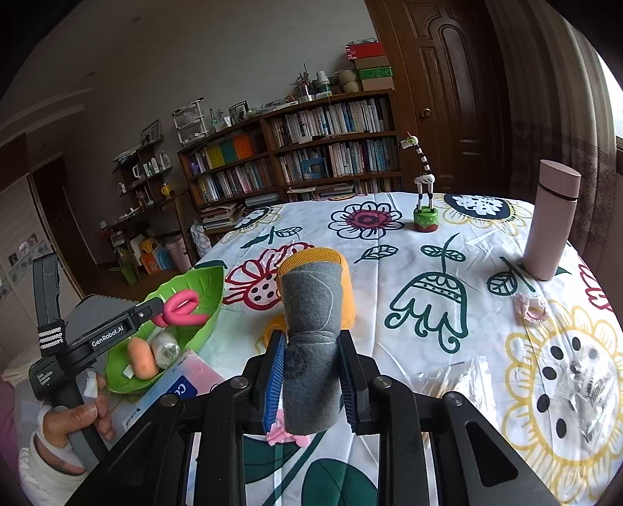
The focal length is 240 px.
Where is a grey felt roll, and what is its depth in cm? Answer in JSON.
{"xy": [312, 287], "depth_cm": 11.4}
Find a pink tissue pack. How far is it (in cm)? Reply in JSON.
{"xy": [189, 378], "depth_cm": 18.2}
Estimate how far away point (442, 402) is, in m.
0.063
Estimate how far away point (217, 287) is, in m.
0.345
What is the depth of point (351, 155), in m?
1.339
